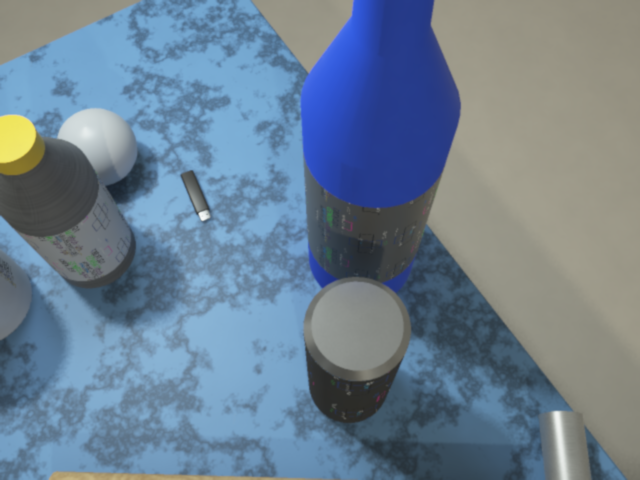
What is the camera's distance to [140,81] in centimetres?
54.9

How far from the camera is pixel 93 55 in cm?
56.0

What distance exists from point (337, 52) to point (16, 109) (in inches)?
14.37

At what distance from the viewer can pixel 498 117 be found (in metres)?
1.266

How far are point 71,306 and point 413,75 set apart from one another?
1.030 feet

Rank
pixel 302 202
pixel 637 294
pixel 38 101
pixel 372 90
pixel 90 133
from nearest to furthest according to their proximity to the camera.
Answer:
pixel 372 90
pixel 90 133
pixel 302 202
pixel 38 101
pixel 637 294

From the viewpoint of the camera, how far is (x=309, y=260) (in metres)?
0.471

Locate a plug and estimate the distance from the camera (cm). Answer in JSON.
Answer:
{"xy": [196, 195], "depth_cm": 49.8}

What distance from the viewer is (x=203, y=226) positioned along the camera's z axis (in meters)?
0.493

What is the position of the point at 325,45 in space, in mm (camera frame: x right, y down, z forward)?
(11, -394, 1340)

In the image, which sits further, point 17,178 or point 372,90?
point 17,178

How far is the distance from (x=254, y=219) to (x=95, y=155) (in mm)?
121

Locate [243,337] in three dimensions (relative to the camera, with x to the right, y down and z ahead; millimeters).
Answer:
(-53, 68, 458)

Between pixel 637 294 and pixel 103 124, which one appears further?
pixel 637 294

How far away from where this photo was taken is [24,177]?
1.186ft

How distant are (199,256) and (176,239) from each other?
0.074ft

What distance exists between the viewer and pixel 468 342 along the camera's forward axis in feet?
1.494

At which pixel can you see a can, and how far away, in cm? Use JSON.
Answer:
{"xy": [354, 347], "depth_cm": 31.7}

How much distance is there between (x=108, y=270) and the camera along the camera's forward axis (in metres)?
0.459
